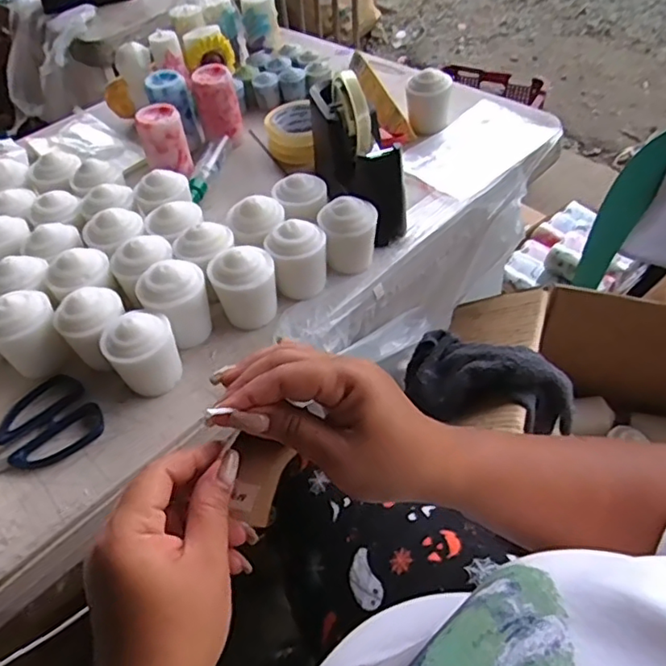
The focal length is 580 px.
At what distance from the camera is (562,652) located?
23.0cm

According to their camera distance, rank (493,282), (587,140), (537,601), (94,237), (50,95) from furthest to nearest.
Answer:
1. (587,140)
2. (50,95)
3. (493,282)
4. (94,237)
5. (537,601)

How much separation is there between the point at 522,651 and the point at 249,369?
0.18 metres

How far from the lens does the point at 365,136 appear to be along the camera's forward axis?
0.58 metres

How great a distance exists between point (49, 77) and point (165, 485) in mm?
1121

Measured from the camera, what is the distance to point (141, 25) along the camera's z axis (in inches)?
44.62

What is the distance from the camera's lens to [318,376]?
0.29 meters

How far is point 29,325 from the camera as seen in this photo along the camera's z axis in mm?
488

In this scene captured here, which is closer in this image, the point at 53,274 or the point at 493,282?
the point at 53,274

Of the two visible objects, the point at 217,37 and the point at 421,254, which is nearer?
the point at 421,254

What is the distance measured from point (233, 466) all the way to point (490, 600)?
0.14 m

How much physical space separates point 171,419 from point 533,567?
311mm

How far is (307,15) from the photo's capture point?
256.2cm

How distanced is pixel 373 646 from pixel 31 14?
1.34 m

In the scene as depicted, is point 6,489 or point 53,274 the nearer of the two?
point 6,489

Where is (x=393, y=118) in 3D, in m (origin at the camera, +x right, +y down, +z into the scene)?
(0.078, -0.280, 0.752)

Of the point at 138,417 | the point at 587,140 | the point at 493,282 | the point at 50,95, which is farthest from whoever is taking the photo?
the point at 587,140

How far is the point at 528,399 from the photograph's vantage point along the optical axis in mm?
594

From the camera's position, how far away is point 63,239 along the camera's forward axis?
0.58 meters

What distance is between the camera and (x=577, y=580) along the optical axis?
0.829 feet

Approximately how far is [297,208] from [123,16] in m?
0.86

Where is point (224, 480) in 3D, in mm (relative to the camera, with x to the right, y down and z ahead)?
(-55, 75, 292)

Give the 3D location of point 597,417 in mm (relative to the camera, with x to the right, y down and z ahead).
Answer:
(352, 112, 766)
